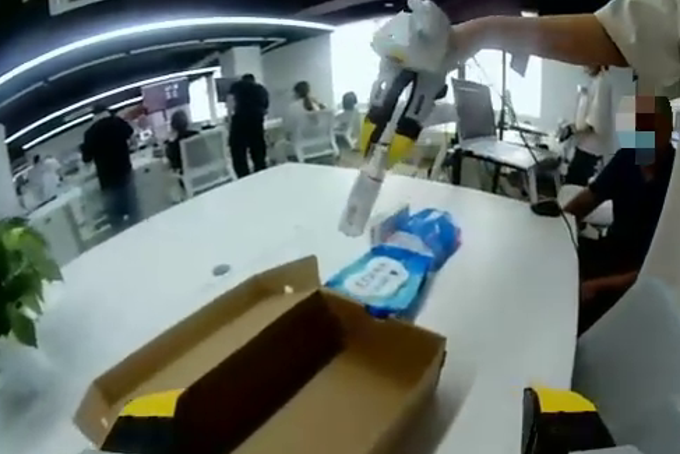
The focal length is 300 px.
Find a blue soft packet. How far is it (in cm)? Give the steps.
Pixel: (386, 280)
Endpoints: (351, 265), (421, 293)
Apparent size = sqrt((421 - 351)**2 + (293 - 265)**2) = 75 px
Real size ~ 11.6 cm
Distance from the camera = focal length * real size / apparent size = 300 * 11.6 / 75 = 46.4 cm
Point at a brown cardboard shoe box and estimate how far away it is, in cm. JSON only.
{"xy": [306, 387], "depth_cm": 31.1}
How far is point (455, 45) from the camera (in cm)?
26.2
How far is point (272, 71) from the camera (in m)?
5.349
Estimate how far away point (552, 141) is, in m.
1.754
